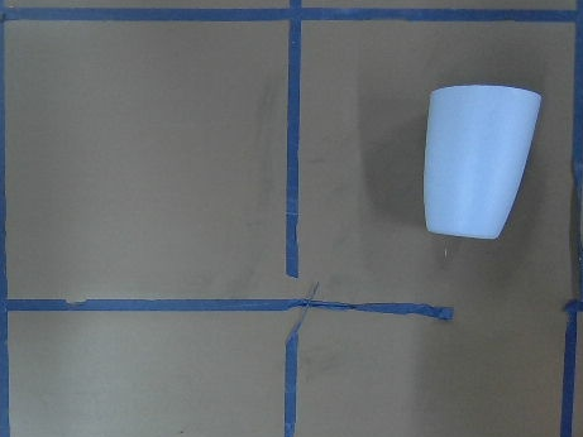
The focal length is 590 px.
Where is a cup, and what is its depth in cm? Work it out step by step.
Location: (481, 126)
Edges: (471, 237), (487, 85)
Size in the image = √((487 − 471)² + (237 − 85)²) = 153 px
Real size ≈ 11.0 cm
Distance = focal length × real size / size in the image = 590 × 11.0 / 153 = 42.4 cm
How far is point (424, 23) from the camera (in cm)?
48.5
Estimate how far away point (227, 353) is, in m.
0.504
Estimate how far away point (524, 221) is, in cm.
50.0
